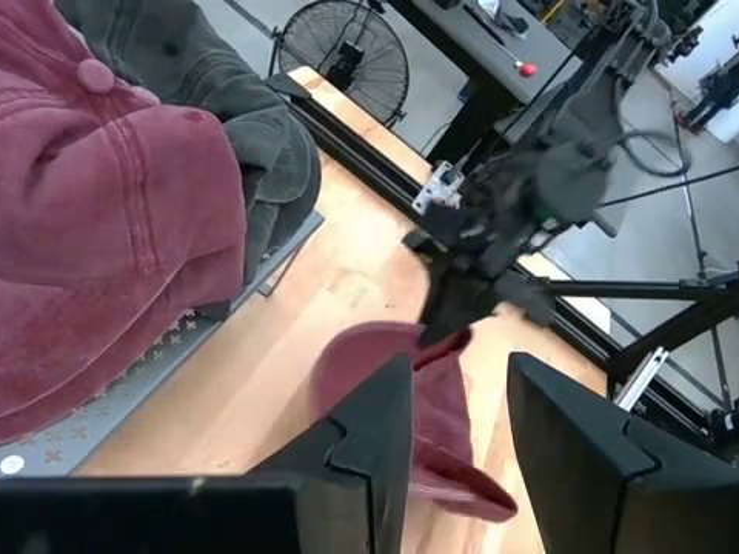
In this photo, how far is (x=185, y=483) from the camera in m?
0.04

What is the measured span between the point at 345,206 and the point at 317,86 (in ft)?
0.92

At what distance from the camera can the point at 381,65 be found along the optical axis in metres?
2.05

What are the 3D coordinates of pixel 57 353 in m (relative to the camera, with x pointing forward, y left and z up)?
(0.252, 0.150, -0.037)

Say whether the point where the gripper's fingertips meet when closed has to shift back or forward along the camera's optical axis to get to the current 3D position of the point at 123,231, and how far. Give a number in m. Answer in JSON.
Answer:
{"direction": "forward", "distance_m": 0.143}

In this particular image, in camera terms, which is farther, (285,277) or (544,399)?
(285,277)

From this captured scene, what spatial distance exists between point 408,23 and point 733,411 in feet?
3.42

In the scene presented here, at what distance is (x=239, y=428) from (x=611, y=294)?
577mm

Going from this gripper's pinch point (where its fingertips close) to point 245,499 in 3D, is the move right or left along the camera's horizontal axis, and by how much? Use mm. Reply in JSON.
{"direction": "left", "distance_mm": 28}

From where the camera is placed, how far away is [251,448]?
0.47 metres

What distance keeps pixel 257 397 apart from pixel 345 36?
1821 mm

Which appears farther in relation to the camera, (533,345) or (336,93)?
(336,93)

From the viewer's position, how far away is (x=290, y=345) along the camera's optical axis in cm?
55.5

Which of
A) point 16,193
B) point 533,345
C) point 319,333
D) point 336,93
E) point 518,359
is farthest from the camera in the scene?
point 336,93

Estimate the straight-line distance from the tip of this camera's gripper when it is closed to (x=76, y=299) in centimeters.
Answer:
21.0

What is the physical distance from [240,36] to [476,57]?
1762mm

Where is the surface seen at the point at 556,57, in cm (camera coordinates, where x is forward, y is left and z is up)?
(129.9, -50.3, 58.9)

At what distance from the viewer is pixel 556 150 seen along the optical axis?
39.4 cm

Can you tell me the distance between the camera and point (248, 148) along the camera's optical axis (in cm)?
29.7

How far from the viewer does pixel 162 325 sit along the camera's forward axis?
31.9cm

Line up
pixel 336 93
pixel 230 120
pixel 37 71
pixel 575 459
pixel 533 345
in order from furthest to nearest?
pixel 336 93, pixel 533 345, pixel 230 120, pixel 37 71, pixel 575 459

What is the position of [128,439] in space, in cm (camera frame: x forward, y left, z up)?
(42.2, 19.6, -13.3)

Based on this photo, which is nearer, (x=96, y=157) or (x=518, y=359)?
(x=518, y=359)

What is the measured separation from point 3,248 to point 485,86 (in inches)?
39.43

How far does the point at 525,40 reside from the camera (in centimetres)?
123.9

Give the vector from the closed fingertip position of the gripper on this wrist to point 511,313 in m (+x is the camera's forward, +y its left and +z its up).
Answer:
(0.680, -0.211, -0.038)

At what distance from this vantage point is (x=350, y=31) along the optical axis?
1963mm
